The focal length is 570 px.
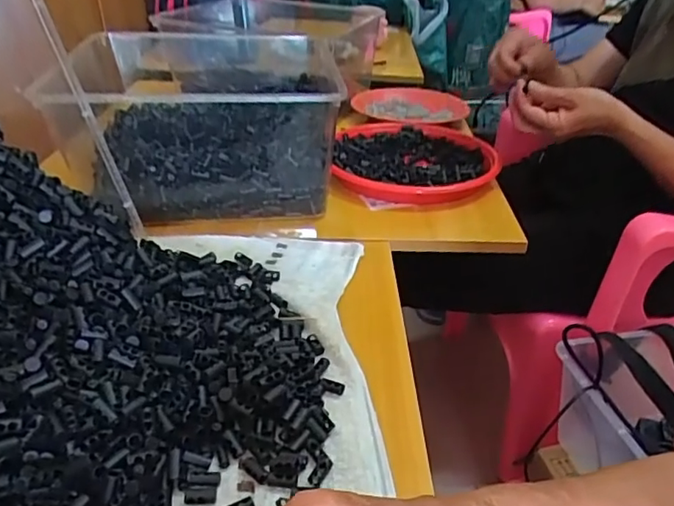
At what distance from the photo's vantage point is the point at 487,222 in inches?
29.25

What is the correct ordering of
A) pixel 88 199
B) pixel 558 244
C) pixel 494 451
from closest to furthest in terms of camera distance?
pixel 88 199 < pixel 558 244 < pixel 494 451

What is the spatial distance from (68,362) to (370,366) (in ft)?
1.170

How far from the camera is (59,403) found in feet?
1.187

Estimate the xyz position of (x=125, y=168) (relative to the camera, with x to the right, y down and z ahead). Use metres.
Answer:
(-0.222, -0.088, 0.645)

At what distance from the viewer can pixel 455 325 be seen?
1270 mm

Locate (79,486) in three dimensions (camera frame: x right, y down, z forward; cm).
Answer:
(-14.8, 13.6, 34.0)

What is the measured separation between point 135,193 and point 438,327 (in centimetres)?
81.1

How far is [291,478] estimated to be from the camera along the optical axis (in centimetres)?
35.4

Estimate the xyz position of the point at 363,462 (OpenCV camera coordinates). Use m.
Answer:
(0.017, 0.139, 0.371)

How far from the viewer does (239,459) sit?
37.0 centimetres

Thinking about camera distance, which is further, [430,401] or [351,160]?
[430,401]

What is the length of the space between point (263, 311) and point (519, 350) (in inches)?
20.82

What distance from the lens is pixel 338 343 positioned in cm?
46.1

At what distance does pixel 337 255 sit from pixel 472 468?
0.796 metres

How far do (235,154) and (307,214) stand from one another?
0.326 ft

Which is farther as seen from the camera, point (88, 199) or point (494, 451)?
point (494, 451)

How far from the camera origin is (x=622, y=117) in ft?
2.279

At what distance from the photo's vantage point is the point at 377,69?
1.247 metres

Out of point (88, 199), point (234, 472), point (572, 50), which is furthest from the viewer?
point (572, 50)

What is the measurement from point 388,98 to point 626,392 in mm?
630

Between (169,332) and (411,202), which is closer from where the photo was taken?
(169,332)

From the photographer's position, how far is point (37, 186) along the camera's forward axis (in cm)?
48.7
